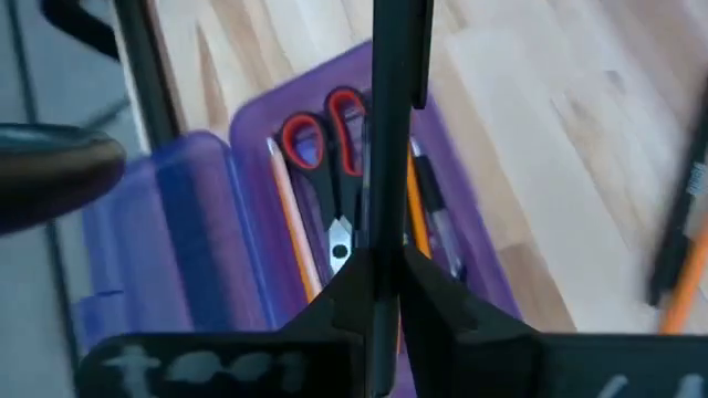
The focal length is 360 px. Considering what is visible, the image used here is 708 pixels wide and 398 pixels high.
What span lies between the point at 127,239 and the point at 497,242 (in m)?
0.294

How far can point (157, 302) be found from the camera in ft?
0.975

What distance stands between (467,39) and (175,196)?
0.840ft

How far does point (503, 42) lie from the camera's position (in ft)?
0.780

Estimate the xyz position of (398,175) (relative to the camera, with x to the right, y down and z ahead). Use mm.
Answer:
(10, -7, 87)

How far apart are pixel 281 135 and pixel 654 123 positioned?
239 mm

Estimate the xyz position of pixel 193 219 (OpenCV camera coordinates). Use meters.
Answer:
(-0.134, 0.014, 0.294)

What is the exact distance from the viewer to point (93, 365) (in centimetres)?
3.5

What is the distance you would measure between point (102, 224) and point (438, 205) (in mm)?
277

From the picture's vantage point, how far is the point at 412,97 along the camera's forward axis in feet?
0.280

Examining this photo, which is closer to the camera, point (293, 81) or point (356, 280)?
point (356, 280)

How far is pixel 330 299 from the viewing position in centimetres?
7.2

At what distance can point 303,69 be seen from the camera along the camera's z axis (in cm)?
28.5

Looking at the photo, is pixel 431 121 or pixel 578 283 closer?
pixel 578 283

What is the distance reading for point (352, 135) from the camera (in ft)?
0.842

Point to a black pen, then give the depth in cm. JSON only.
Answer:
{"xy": [396, 100], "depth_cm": 8.1}

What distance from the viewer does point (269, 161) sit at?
275 mm
